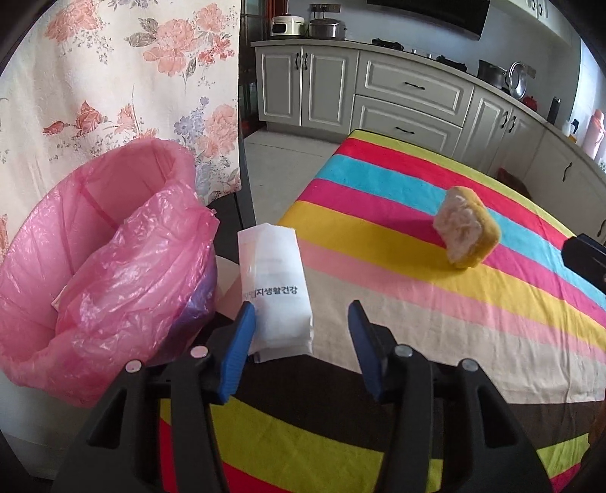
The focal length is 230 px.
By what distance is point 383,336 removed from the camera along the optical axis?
85 millimetres

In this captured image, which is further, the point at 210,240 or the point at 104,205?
the point at 104,205

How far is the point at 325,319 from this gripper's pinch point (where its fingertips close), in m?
0.028

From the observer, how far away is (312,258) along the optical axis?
18.3cm

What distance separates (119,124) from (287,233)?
28.5cm

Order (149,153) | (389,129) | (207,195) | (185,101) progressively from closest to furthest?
1. (149,153)
2. (185,101)
3. (207,195)
4. (389,129)

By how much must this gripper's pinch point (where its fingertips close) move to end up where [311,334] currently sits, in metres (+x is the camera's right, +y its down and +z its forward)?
(0.006, 0.015, 0.000)

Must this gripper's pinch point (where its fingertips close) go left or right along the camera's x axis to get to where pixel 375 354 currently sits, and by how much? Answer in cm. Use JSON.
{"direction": "right", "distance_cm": 2.7}

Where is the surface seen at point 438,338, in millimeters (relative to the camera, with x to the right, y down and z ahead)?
(98, 63, 137)

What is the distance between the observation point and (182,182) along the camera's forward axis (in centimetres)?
11.3

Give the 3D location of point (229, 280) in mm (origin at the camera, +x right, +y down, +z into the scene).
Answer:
(-54, 23, 170)

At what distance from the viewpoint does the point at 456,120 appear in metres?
1.066

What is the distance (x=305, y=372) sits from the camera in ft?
0.418

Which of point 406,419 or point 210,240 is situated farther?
point 210,240

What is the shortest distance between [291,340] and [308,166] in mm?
1425

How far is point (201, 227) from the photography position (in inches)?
5.87

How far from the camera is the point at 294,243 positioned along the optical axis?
0.163 metres

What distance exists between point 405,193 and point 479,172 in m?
0.205

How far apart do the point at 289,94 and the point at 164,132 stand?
148.0cm

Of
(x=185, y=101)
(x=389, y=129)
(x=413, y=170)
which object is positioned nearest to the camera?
(x=413, y=170)

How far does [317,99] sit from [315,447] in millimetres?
1760

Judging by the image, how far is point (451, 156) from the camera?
1.257m

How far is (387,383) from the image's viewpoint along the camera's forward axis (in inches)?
2.51

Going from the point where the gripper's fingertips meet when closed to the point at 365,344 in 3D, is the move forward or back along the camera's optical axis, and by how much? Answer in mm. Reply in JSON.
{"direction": "back", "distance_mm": 44}

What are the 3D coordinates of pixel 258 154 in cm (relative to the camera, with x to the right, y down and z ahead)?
(-30.1, -66.7, 153.2)

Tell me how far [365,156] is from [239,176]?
36.4 cm

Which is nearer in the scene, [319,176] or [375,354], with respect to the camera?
[375,354]
